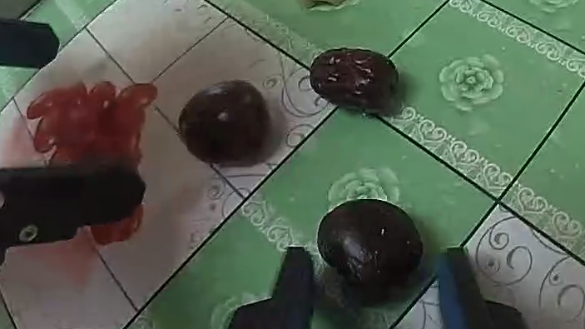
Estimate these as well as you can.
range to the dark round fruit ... 0.12 m
